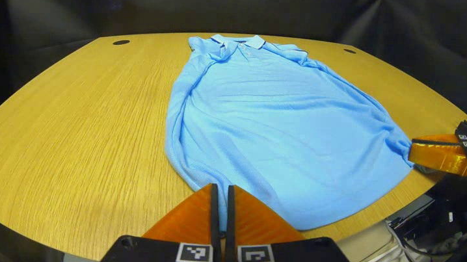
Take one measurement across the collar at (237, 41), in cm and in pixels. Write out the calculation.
True size ≈ 13.2 cm
Opposite edges: (216, 41), (265, 41)
Apparent size = 265 - 216 = 49 px
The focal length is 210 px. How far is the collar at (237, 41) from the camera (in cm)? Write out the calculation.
Depth = focal length · true size / apparent size = 210 · 13.2 / 49 = 56.6 cm
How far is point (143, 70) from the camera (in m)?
0.361
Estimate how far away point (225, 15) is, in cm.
66.6
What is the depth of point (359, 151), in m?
0.199
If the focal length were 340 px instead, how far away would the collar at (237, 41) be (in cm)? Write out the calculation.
Depth = focal length · true size / apparent size = 340 · 13.2 / 49 = 91.6 cm
